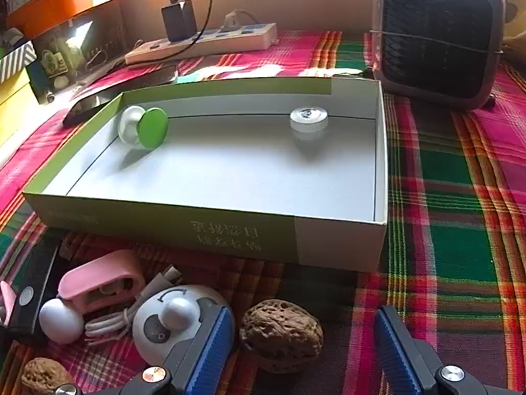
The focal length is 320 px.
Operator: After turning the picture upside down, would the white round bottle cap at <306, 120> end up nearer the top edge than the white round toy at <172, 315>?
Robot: no
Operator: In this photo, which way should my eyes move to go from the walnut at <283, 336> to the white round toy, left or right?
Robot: left
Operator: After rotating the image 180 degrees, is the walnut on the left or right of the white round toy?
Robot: left
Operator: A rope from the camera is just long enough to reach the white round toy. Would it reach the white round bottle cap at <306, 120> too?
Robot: no
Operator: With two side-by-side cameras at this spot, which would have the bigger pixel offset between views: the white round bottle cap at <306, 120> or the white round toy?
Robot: the white round toy
